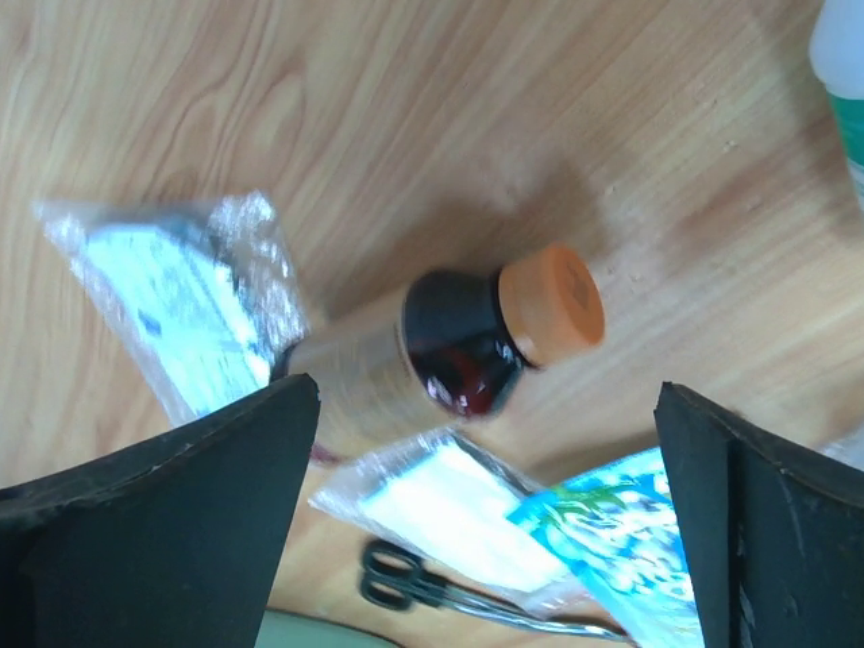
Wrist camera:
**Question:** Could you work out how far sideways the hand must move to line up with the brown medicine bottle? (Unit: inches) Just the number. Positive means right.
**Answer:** -0.7

